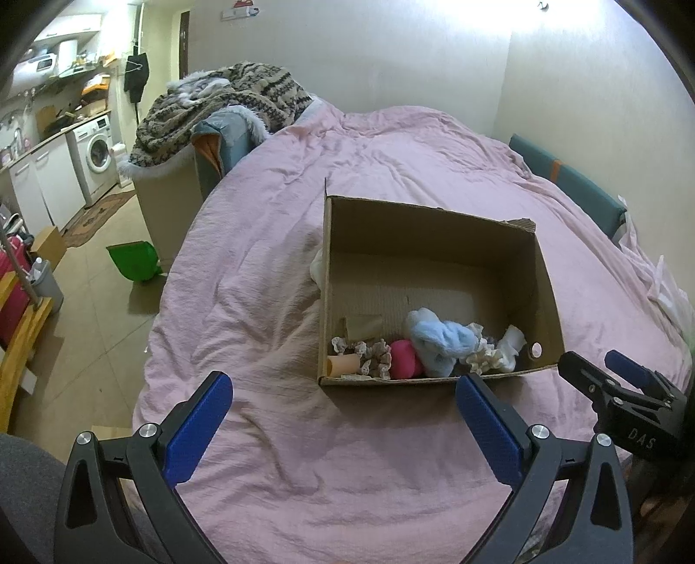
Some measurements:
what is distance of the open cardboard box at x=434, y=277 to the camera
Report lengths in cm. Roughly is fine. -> approx. 36 cm
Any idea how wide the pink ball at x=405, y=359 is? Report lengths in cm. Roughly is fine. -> approx. 3 cm
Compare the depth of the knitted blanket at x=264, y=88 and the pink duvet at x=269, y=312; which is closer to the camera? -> the pink duvet
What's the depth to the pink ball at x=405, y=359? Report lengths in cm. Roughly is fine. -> approx. 27 cm
